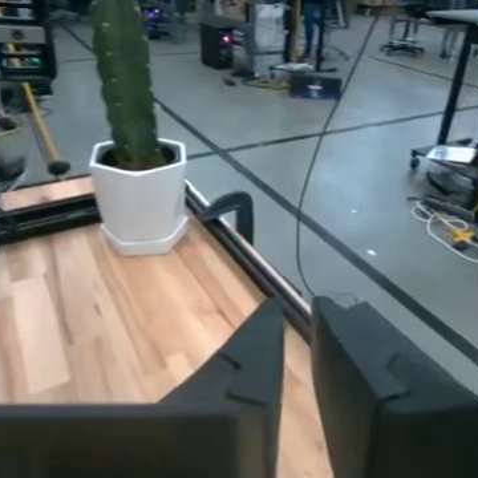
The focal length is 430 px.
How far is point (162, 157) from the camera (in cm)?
62.0
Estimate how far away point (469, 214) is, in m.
2.43
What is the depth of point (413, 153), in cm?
308.3
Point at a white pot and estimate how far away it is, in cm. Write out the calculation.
Location: (138, 194)
Edge pixels: (95, 199), (184, 196)
Span in pixels = √((184 - 95)² + (199 - 196)²) = 89 px
Actual span ≈ 12.5 cm
Distance from the camera = focal length · actual span / span in pixels = 430 · 12.5 / 89 = 60.4 cm
